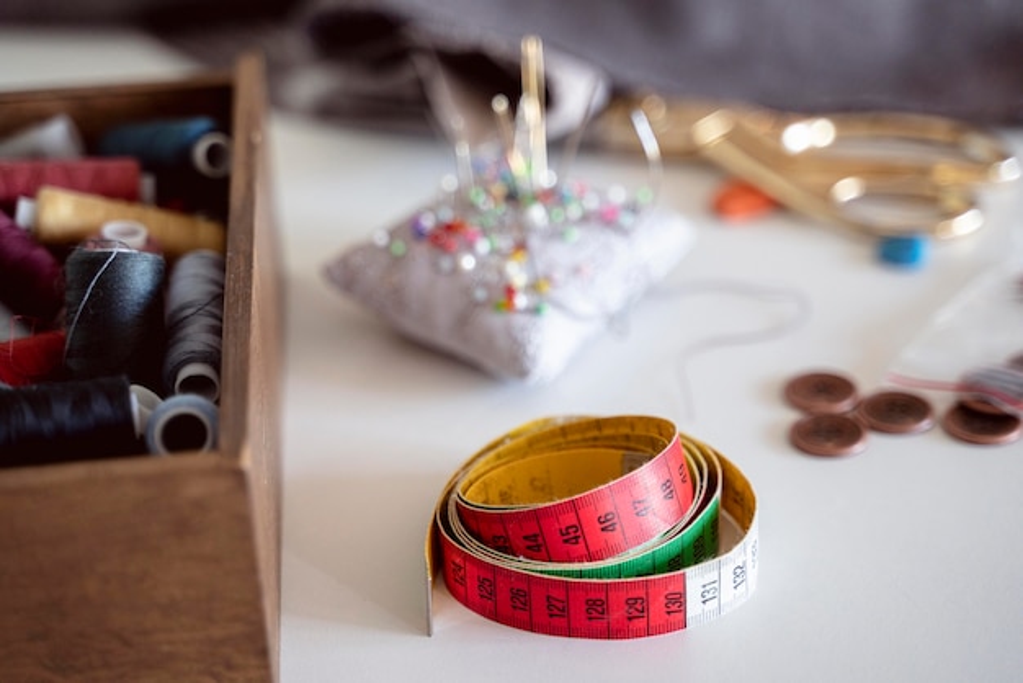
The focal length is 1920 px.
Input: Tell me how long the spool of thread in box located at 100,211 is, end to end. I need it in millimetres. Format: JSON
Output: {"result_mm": 61}
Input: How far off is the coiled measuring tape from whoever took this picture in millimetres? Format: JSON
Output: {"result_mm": 522}
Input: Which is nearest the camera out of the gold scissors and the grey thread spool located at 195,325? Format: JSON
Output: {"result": "grey thread spool"}
